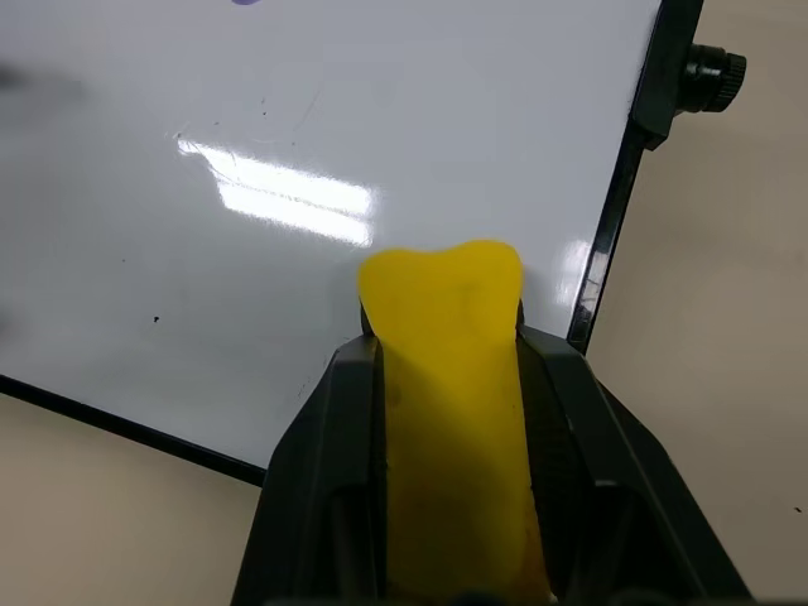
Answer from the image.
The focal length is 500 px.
Wider than 1 inch? I mean the small black knob. (Y/N) -> N
How far would I have to move to get from the small black knob seen at column 713, row 72 to the small bright yellow eraser block seen at column 438, row 308 in a straight line? A rough figure will do. Write numbers in words. -> three inches
